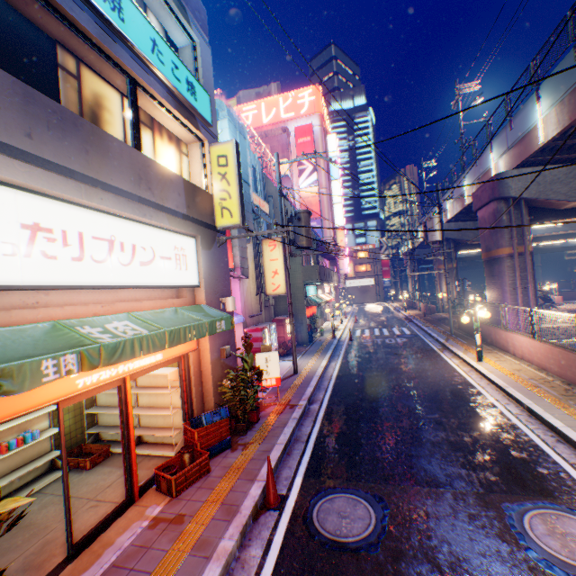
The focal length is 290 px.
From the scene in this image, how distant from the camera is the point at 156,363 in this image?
19.8 feet

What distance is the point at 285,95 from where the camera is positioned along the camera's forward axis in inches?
1668

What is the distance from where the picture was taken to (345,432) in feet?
25.4

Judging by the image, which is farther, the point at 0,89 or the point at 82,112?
the point at 82,112

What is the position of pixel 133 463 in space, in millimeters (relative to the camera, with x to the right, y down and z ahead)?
(-2914, 3322, 5438)

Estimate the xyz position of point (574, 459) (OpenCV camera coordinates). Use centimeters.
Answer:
(579, 346, 581)

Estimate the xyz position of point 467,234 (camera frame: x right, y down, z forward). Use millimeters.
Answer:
(17895, -5337, 28703)

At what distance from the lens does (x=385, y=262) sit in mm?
64500

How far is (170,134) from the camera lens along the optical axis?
25.8 ft

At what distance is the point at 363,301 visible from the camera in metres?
64.4

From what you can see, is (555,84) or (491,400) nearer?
(491,400)

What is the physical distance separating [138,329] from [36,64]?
15.0 ft

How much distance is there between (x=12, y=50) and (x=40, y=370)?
4.86 meters

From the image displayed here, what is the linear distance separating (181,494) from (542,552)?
227 inches

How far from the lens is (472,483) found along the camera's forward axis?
5.40 meters

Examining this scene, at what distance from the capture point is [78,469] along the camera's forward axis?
6.70 m

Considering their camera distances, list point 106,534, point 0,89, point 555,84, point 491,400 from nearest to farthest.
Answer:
point 0,89, point 106,534, point 491,400, point 555,84

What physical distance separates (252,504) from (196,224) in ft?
20.7

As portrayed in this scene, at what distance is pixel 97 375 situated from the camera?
15.5 ft

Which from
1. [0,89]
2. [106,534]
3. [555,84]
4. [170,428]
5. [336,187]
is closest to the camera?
[0,89]

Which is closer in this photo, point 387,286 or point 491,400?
point 491,400

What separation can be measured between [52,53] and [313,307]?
2043 centimetres

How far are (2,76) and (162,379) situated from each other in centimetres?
633
